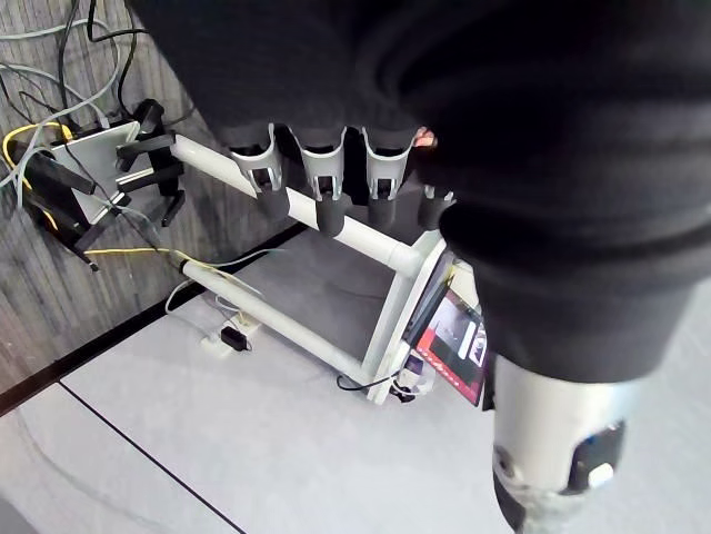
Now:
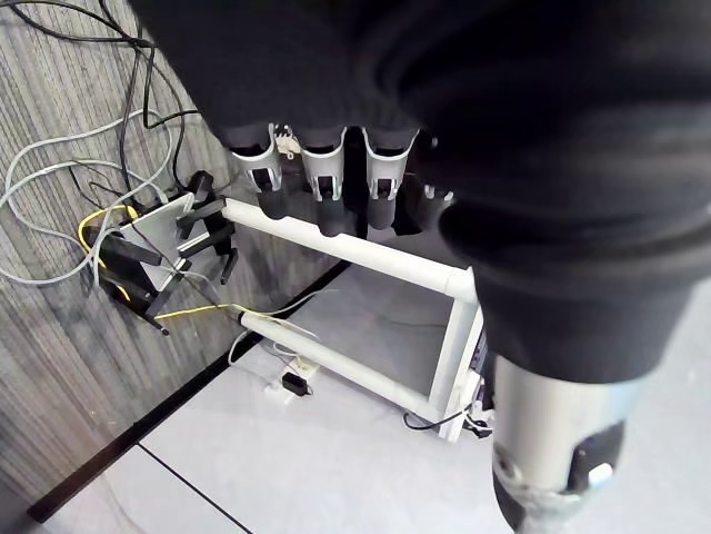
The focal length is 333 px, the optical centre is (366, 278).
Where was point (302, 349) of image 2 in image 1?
[246, 306]
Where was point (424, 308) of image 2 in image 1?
[372, 280]
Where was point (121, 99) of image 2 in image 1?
[65, 3]
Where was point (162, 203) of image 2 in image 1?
[103, 127]
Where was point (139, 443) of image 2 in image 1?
[60, 381]
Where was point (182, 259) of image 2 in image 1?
[121, 193]
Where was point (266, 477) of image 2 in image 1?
[193, 424]
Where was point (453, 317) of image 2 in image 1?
[393, 290]
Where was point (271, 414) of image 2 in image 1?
[206, 365]
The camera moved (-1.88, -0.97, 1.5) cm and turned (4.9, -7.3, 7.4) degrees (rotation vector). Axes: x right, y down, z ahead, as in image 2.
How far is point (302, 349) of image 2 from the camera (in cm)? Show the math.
In image 1: (246, 306)
Lens distortion: small
Corrected for the turn = (246, 306) rotated by (-4.9, 7.3, -7.4) degrees = (297, 346)
Shift in x = 297 - 302 = -5 px, too small to triangulate
Depth ≈ 94.2 cm
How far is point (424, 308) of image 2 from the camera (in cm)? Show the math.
In image 1: (372, 280)
Lens distortion: small
Corrected for the turn = (372, 280) rotated by (-4.9, 7.3, -7.4) degrees = (417, 305)
Shift in x = 417 - 424 = -7 px, too small to triangulate
Depth ≈ 122.7 cm
